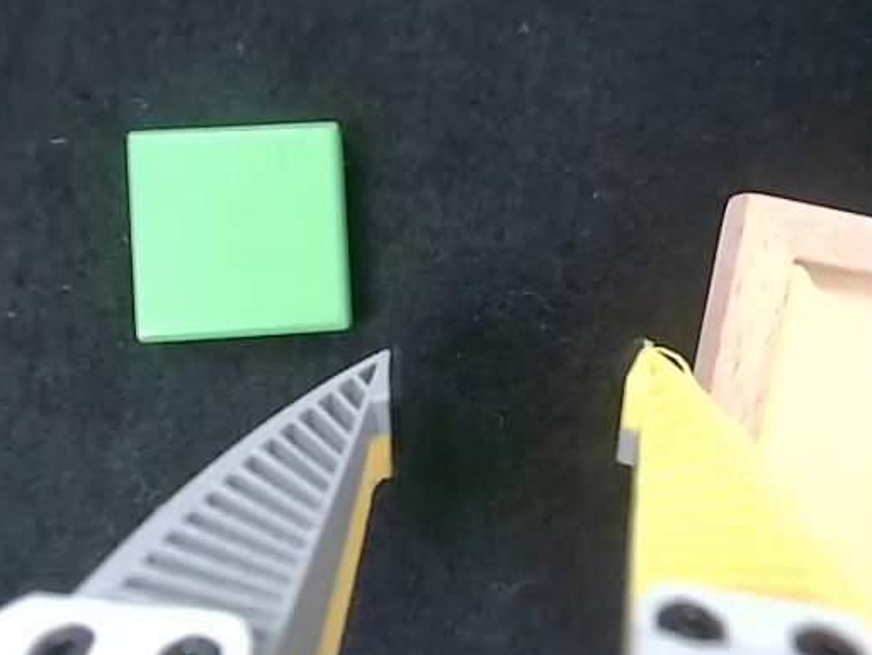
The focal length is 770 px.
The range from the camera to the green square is 129 mm.
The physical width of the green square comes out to 36 mm.
